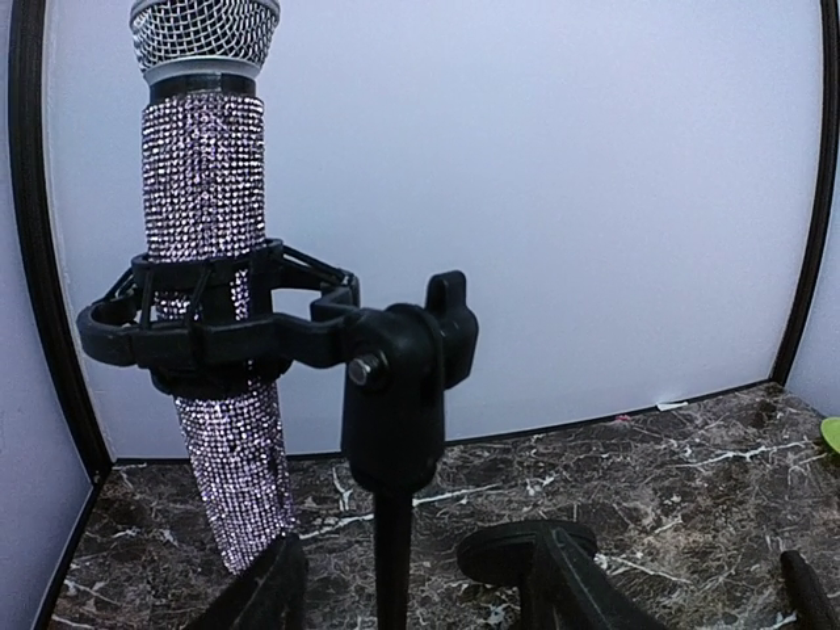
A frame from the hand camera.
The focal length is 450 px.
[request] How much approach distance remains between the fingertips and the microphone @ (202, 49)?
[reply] 63 mm
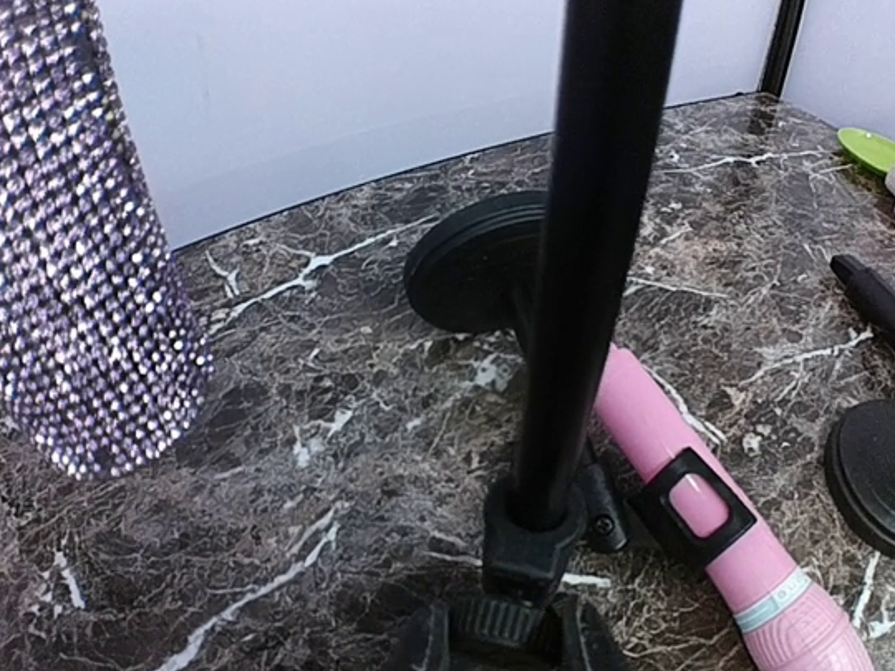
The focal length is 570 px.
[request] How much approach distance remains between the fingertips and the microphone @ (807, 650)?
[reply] 48 mm
